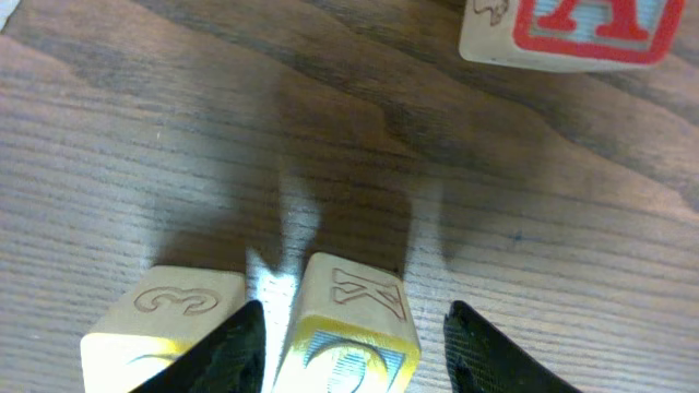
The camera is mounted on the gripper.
Find the distance between the block located at (353, 344) and the camera. No need to be exact.
Estimated at 83 mm.

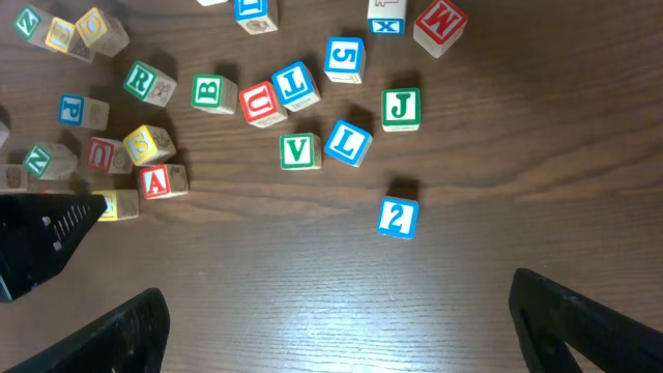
Find the distance between the blue block located at (399, 210) and the camera. No need to be exact.
Estimated at 272 mm.

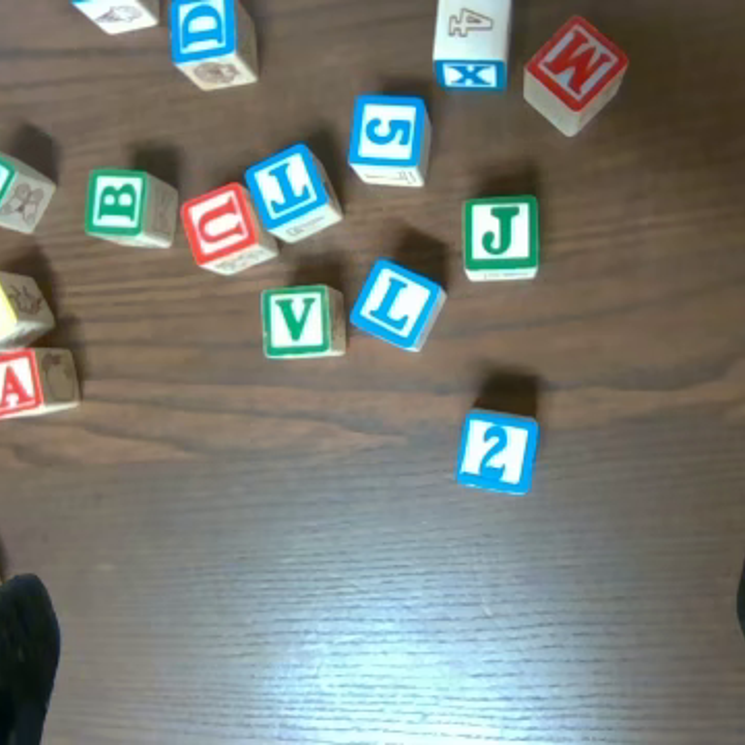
Find the distance between the butterfly block located at (3, 189) and the camera. No need to be exact.
Estimated at 320 mm.

